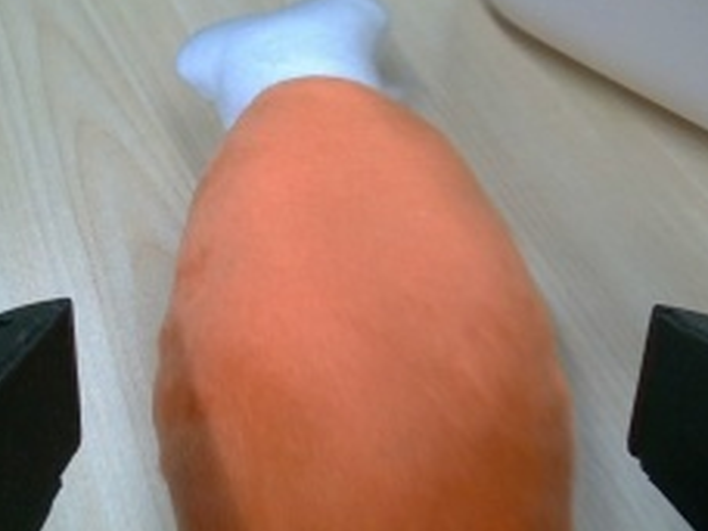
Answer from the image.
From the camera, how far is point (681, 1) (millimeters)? 149 mm
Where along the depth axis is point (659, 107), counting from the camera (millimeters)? 186 mm
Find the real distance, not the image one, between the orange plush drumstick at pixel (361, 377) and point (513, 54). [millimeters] 126 mm
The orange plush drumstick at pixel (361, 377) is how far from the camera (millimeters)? 101 mm
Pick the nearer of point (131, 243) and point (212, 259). point (212, 259)
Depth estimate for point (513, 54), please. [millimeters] 192 mm
